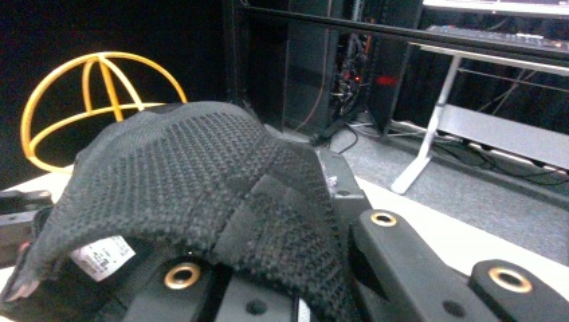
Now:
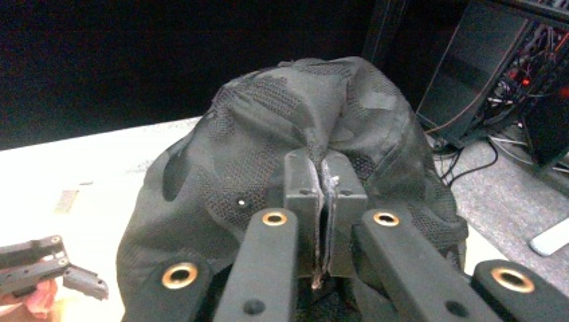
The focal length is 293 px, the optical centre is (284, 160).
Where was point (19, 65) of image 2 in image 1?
out of view
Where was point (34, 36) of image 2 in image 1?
out of view
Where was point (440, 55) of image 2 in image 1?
[285, 67]
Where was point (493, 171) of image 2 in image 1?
[356, 148]
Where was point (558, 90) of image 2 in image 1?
[378, 79]
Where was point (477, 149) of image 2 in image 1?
[341, 135]
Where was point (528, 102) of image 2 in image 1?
[364, 93]
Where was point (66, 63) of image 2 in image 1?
out of view
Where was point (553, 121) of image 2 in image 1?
[380, 100]
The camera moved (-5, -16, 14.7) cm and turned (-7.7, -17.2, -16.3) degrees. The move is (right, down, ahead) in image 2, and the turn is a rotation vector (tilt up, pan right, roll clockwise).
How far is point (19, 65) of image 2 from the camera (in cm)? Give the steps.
Same point in image 1: out of view, so can't triangulate
Depth ≈ 83.0 cm
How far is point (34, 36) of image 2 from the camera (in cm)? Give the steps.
Same point in image 1: out of view, so can't triangulate
Depth ≈ 80.6 cm
